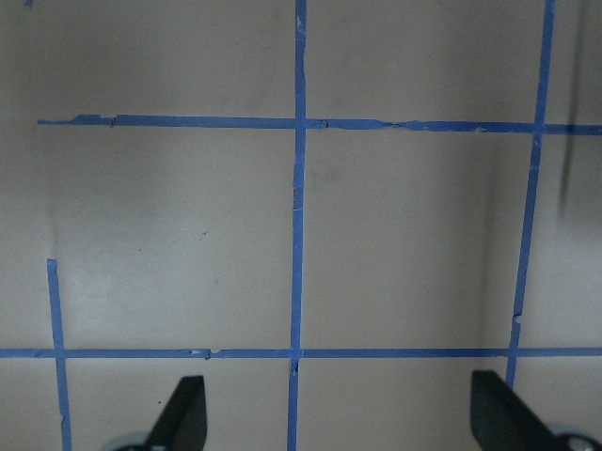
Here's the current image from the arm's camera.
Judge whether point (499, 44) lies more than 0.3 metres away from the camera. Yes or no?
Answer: yes
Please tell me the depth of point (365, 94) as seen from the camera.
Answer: around 0.420 metres
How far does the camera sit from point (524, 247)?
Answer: around 0.455 metres
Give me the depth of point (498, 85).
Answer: around 0.424 metres
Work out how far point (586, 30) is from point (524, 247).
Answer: around 0.219 metres
